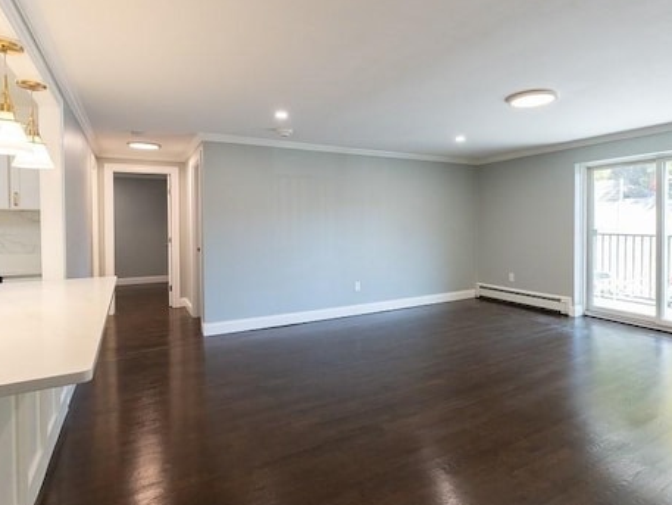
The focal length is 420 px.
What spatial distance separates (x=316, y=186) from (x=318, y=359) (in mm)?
2405

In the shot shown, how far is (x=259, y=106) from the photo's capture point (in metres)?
3.71

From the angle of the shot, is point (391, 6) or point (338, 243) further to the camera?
point (338, 243)

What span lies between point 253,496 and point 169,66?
2.61 meters

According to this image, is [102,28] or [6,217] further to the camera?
[6,217]

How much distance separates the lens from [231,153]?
4.98 meters

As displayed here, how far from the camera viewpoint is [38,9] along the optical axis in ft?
6.72

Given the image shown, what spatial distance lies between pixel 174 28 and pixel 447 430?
2829mm

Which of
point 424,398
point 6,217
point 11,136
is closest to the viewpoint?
point 11,136

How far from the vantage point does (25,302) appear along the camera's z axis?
2.00 m

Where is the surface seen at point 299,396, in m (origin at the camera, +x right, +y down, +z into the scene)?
(-0.26, 1.07, 3.22)

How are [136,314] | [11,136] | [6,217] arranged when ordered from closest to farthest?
[11,136] → [6,217] → [136,314]

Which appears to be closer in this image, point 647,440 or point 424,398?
point 647,440

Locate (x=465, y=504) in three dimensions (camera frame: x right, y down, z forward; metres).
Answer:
(0.60, 1.16, 1.97)

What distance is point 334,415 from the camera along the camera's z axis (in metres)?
2.89

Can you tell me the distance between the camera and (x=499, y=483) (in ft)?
6.92

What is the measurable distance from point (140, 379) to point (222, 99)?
2.43m

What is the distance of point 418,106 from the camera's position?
369 centimetres

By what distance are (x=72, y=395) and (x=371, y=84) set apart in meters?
3.29

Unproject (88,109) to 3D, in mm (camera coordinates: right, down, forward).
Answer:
(-2205, -1292, 3835)

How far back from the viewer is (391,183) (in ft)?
20.1

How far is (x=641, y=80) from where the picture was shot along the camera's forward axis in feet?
9.55

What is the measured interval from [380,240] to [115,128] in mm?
3549
